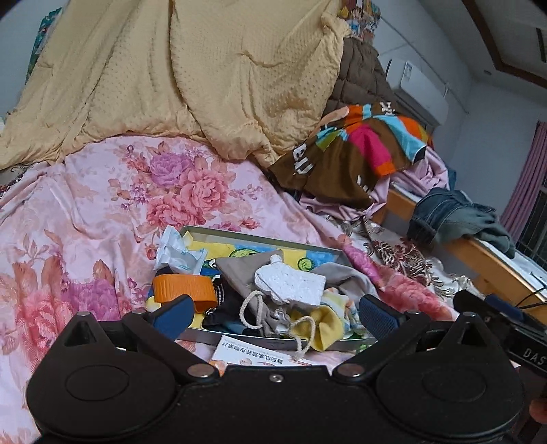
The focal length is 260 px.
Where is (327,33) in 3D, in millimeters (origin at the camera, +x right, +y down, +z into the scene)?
(193, -775, 737)

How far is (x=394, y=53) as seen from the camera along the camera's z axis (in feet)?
4.440

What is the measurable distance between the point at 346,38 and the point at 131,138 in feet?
2.855

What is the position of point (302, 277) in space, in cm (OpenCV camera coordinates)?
(3.6, 5.8, 36.0)

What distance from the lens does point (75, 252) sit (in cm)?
33.3

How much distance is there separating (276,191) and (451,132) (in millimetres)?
2534

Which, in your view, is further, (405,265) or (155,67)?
(155,67)

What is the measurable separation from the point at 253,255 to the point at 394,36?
191.6 centimetres

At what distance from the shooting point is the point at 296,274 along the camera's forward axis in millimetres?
363

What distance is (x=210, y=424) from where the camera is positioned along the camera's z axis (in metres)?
0.042

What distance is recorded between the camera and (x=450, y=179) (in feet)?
7.423

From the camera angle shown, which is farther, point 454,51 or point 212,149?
point 454,51

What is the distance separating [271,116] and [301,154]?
0.225 meters

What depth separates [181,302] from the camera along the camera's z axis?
124mm

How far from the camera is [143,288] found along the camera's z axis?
36.3 cm

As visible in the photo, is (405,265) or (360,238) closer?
(405,265)

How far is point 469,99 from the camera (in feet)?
6.614

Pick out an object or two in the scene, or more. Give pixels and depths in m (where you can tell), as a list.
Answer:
- tray [260, 236]
- drawstring [251, 307]: 0.328 m
